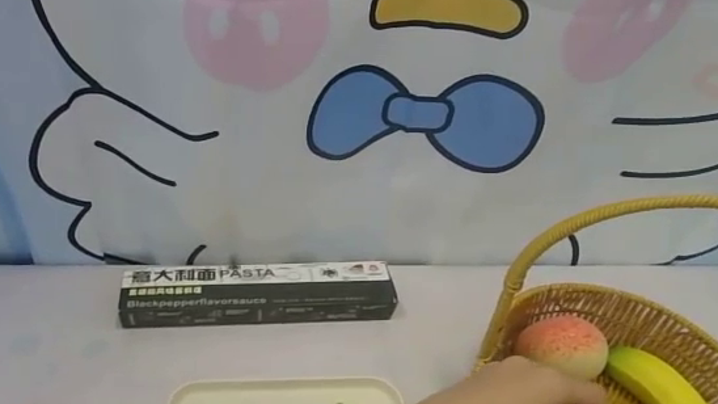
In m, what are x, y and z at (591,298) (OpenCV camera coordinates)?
(0.222, 0.106, 0.640)

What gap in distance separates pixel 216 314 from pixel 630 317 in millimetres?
400

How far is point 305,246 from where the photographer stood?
0.716m

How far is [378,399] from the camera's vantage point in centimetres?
57.6

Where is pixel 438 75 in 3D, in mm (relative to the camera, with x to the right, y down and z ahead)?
(68, -121, 603)

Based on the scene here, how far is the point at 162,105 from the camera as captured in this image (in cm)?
56.9

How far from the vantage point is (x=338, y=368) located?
2.016 feet

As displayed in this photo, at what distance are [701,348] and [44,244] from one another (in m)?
0.651

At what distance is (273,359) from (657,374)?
35.5 centimetres

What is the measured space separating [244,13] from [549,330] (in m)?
0.393

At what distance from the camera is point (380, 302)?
65.3cm

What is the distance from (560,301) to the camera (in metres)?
0.638

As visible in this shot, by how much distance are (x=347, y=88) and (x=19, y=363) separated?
422 mm

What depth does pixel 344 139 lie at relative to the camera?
0.624m

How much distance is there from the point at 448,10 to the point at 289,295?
1.039 ft

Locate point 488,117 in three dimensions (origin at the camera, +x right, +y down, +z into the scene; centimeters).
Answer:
(11.4, -8.1, 61.4)

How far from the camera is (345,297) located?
645 mm

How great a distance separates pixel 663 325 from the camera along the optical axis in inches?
24.37

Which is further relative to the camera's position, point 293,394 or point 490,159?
point 490,159
